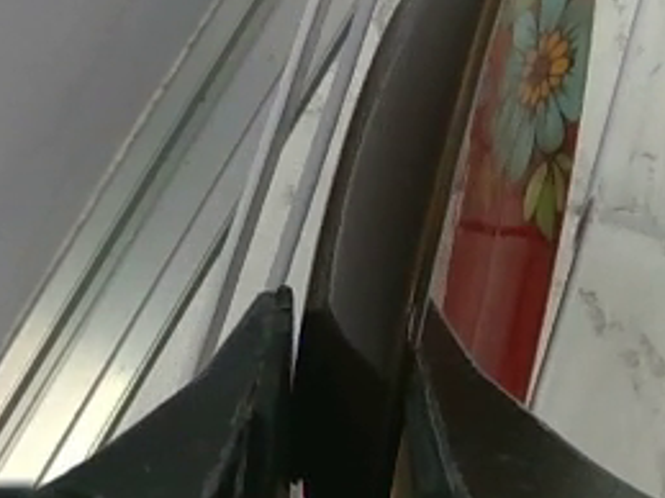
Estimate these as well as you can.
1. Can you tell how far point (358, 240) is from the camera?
~11.7 cm
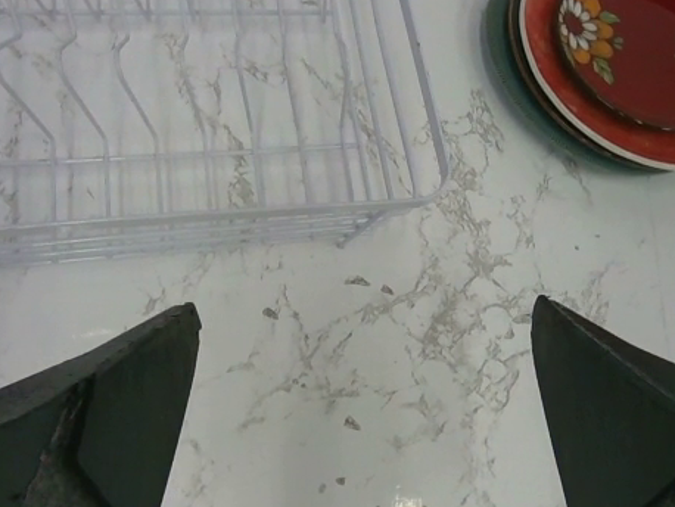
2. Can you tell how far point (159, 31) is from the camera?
~42.0 cm
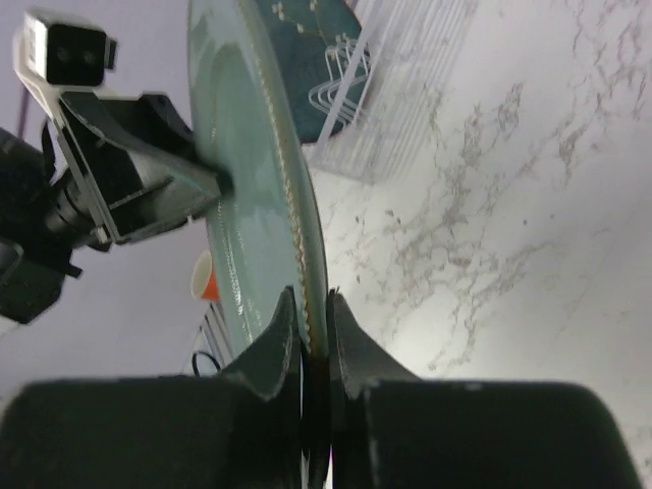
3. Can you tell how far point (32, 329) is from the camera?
~72.8 cm
